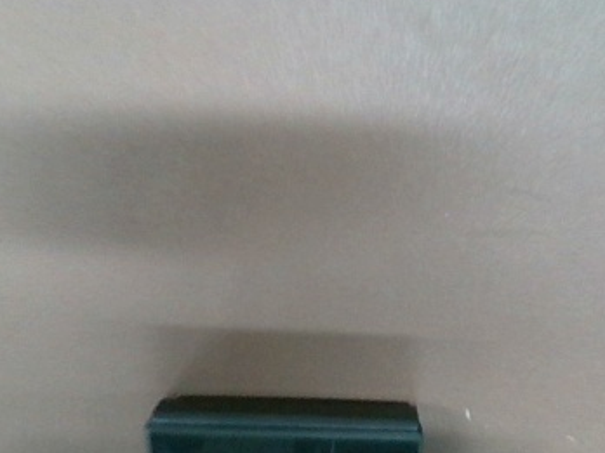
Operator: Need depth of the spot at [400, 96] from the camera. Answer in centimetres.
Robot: 16.2 centimetres
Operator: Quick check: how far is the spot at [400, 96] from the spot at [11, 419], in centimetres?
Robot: 13.9 centimetres
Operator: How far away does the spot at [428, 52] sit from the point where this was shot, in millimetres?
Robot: 160 millimetres
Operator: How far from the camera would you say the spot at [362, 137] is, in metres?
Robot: 0.165 metres
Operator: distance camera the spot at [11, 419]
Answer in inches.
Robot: 7.4 inches
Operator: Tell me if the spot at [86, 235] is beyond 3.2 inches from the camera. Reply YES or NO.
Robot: YES
